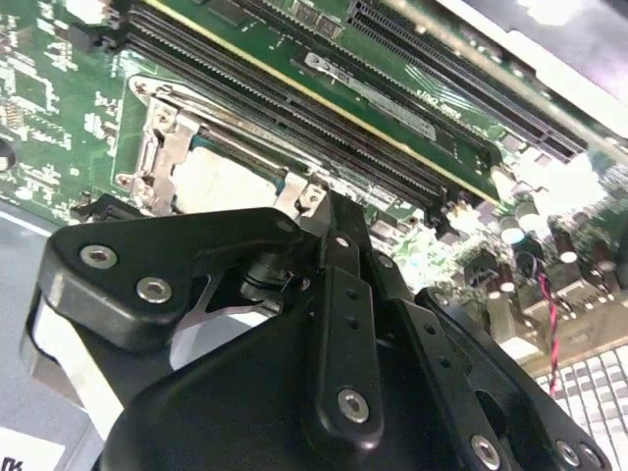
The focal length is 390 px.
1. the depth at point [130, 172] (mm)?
The camera is 189 millimetres from point [130, 172].
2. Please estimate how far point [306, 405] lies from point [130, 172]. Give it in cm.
The distance is about 16.3 centimetres.
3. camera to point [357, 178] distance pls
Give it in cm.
16.6 centimetres.
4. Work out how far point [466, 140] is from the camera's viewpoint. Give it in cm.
13.8 centimetres or so.
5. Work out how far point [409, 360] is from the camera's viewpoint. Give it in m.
Its depth is about 0.088 metres.
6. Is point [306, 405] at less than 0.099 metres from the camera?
yes
